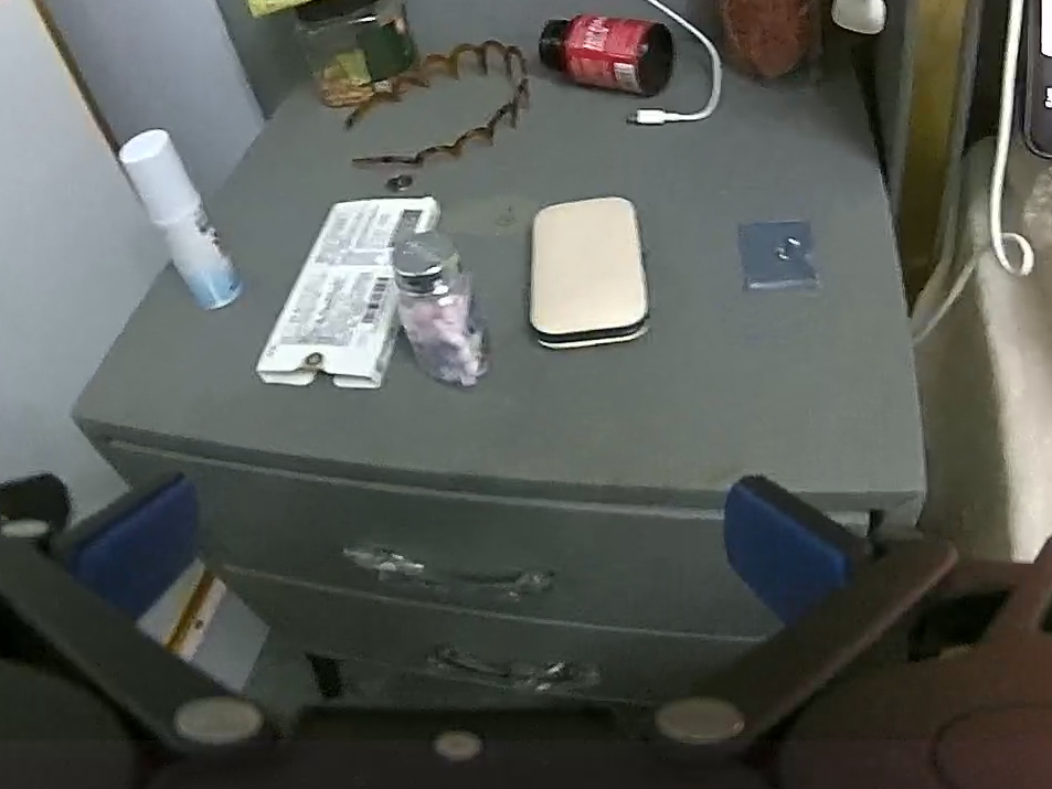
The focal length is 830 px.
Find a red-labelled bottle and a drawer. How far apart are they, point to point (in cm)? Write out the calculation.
Red-labelled bottle: pixel (598, 52), depth ≈ 54.8 cm
Drawer: pixel (507, 654), depth ≈ 54.6 cm
Offset in the image plane ≈ 42.7 cm
Depth offset = 54.8 - 54.6 = 0.2 cm
Total distance = √(offset in the image plane² + depth offset²) = √(42.7² + 0.2²) = 42.7 cm
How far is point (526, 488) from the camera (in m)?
0.369
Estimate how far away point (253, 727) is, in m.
0.056
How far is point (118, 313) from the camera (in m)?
0.689
